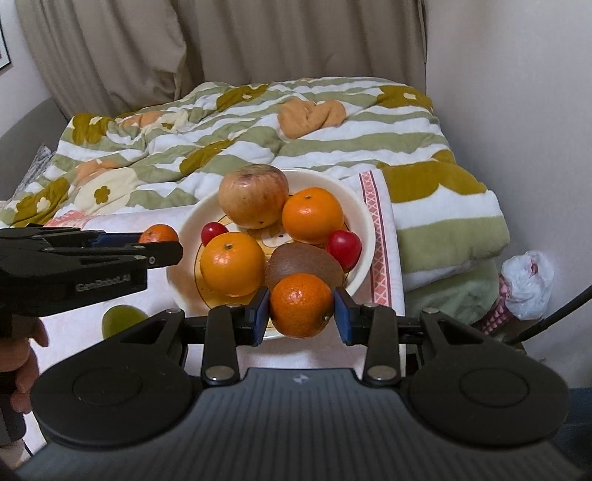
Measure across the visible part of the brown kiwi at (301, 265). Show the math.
Real size ≈ 5.9 cm
Opposite edges: (267, 266), (340, 265)
Apparent size = √((340 − 267)² + (266 − 265)²) = 73 px
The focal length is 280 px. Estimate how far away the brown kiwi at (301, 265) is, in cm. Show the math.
Distance = focal length × real size / apparent size = 280 × 5.9 / 73 = 22.6 cm
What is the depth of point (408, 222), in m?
0.416
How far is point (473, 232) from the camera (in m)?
0.379
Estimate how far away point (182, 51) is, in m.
1.003
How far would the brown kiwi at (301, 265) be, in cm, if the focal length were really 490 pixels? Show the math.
Distance = focal length × real size / apparent size = 490 × 5.9 / 73 = 39.6 cm
